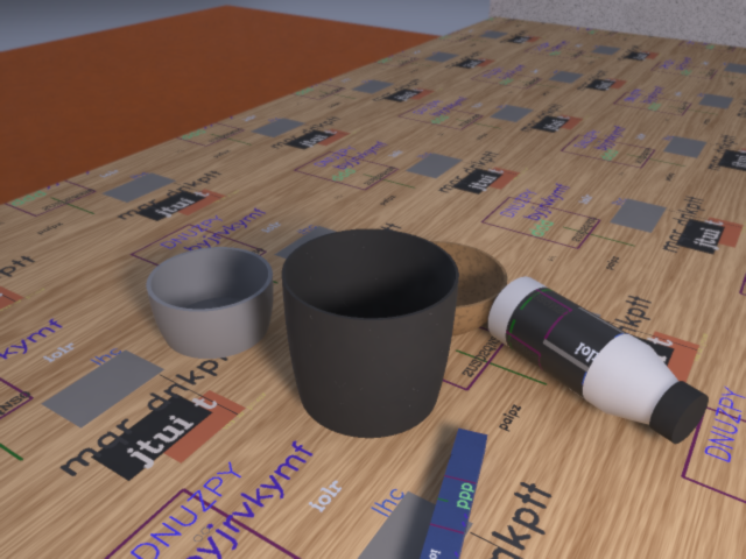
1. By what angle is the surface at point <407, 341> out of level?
~89°
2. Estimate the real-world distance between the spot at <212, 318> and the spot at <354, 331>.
~115 mm
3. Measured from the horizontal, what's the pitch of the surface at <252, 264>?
~88°
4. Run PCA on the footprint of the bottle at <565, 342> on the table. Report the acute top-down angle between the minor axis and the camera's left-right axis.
~37°
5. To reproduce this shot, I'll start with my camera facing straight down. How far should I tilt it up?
~58°
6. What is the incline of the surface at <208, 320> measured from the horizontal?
~89°
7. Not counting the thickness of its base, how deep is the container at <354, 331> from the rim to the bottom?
~78 mm
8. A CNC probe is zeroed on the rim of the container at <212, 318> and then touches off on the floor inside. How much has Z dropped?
~37 mm
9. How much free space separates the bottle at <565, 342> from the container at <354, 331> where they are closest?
~40 mm
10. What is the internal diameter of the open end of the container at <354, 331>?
~89 mm
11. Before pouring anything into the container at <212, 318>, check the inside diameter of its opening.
~72 mm
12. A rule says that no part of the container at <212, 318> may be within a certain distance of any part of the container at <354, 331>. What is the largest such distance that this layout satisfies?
~33 mm
